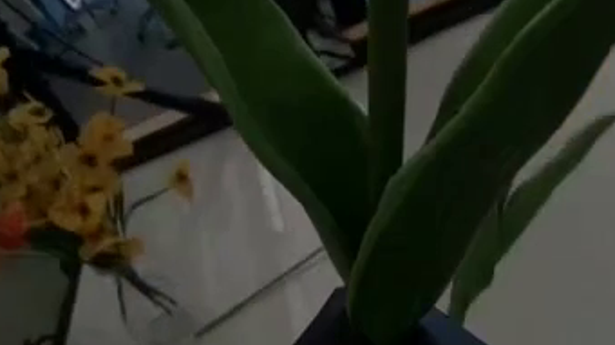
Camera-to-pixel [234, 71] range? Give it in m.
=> 0.098
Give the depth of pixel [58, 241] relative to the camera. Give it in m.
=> 0.395
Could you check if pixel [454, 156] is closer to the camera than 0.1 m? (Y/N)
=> Y
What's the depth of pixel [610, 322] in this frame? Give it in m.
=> 0.412
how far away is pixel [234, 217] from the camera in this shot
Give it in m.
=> 0.715
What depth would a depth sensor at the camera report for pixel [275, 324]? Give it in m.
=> 0.541
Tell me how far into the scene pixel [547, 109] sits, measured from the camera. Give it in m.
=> 0.078
